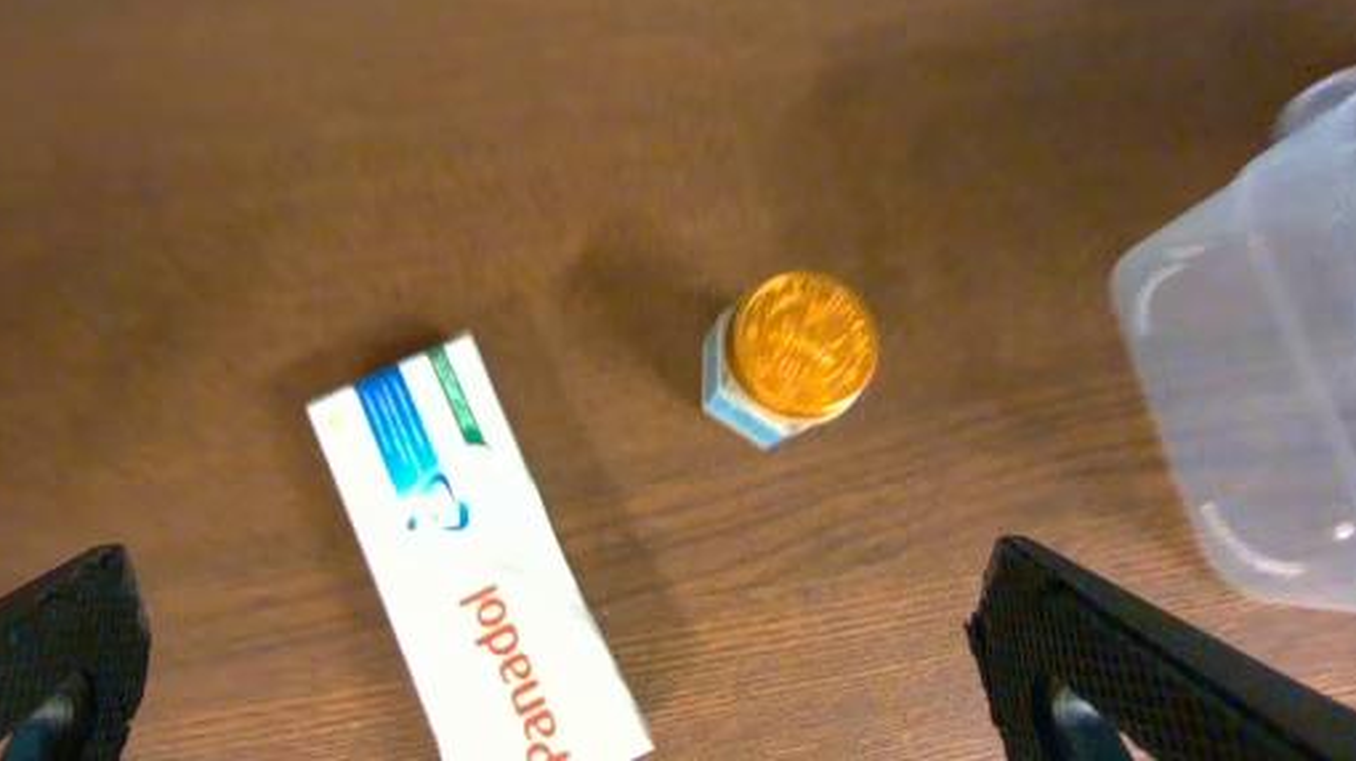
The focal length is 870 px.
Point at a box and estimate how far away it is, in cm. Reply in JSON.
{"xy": [509, 663], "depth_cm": 22.3}
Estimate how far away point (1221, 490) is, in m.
0.25
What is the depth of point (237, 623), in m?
0.25
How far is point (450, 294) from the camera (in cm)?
28.9
